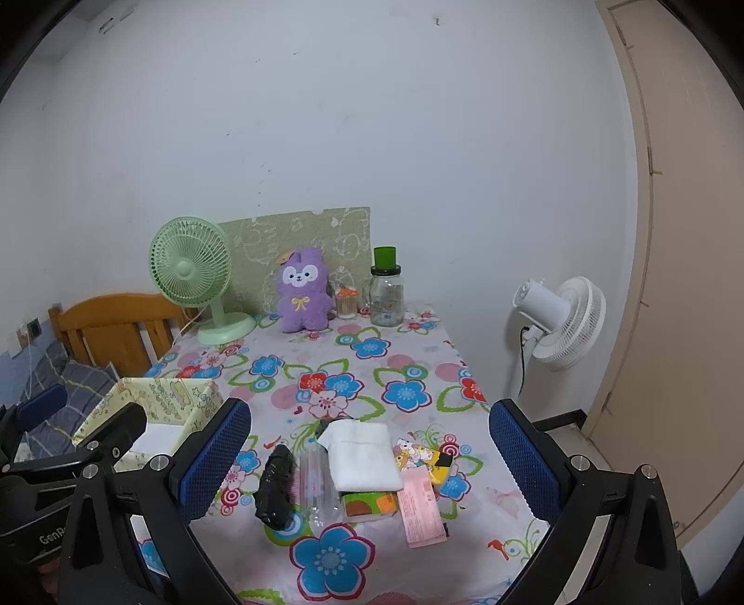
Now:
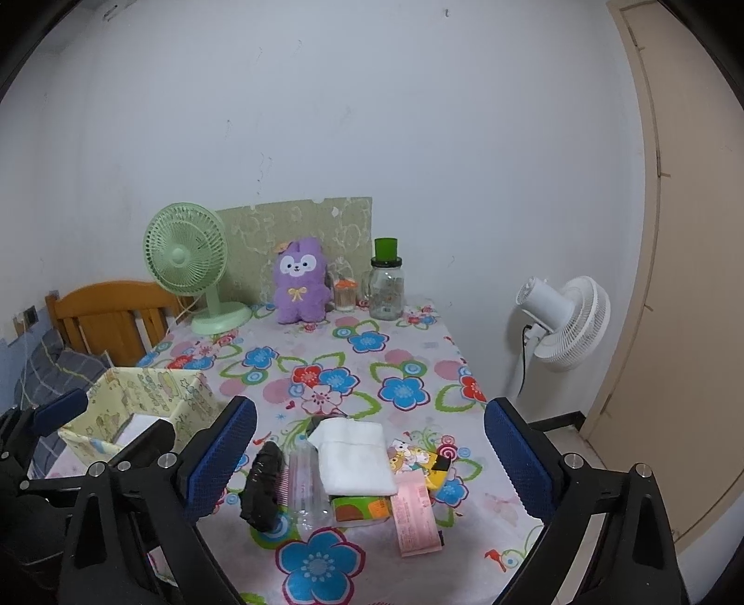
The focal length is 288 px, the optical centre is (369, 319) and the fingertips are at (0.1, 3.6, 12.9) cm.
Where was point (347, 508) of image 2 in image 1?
[356, 504]
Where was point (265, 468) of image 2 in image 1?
[278, 469]
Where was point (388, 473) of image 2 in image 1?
[394, 470]
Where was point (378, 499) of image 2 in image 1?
[385, 494]
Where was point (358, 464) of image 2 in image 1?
[366, 462]
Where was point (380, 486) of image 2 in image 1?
[387, 482]
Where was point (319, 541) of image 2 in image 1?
[330, 537]
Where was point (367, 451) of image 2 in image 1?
[373, 450]
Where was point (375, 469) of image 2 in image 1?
[382, 466]
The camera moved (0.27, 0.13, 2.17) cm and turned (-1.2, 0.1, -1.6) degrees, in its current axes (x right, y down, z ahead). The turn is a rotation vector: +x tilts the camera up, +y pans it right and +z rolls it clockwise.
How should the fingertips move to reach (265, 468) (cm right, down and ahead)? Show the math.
In image 1: (278, 469)
Lens distortion: too large to triangulate
Estimated depth ≈ 26.0 cm
Right of the camera ≈ -11.1 cm
Down from the camera ≈ 15.8 cm
Offset = (right, down, depth) - fingertips = (-11.1, 15.8, 26.0) - (0.1, 3.6, 12.9) = (-11.2, 12.2, 13.1) cm
Between the fingers? no
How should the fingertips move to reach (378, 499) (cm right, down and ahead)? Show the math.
In image 1: (385, 494)
Lens distortion: large, but it mostly cancels out here
Without the rotation = (385, 494) rotated by (1.2, -0.1, 1.6) degrees = (380, 486)
Parallax in y = 486 - 499 = -13 px
Pixels from centre = 486 - 319 = 167 px
Depth = (focal length * move down - pixels from centre * move ahead) / parallax = (288 * 0.13 - 167 * 2.17) / (-13) = (37.44 - 362.39) / (-13) = -324.95 / (-13) = 25.0 cm
Right of the camera ≈ 0.9 cm
Down from the camera ≈ 18.2 cm
Offset = (right, down, depth) - fingertips = (0.9, 18.2, 25.0) - (0.1, 3.6, 12.9) = (0.8, 14.6, 12.1) cm
Between the fingers? no
